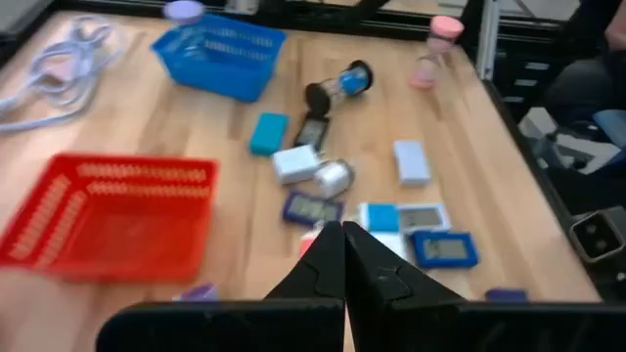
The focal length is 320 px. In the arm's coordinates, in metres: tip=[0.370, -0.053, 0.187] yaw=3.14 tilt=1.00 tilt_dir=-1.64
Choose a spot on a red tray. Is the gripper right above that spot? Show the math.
Red tray: pixel (110, 224)
Where the gripper would land: (303, 343)
Gap right in the image ≈ -0.195 m
Gap up in the image ≈ 0.102 m
Image right, in the arm's axes = (cos(yaw), sin(yaw)) = (cos(3.14), sin(3.14)) = (-1.000, 0.002)
Image up, in the arm's axes = (-sin(yaw), cos(yaw)) = (-0.002, -1.000)
Move = gap right × image right + gap up × image up = -0.195 × (-1.000, 0.002) + 0.102 × (-0.002, -1.000) = (0.195, -0.102) m
Goal = tip + move = (0.370, -0.053) + (0.195, -0.102) = (0.565, -0.155) m
Length of the move = √(0.195² + (-0.102)²) = 0.220 m
Lined up (within 0.02 m)? 0.220 ≥ 0.02, so no
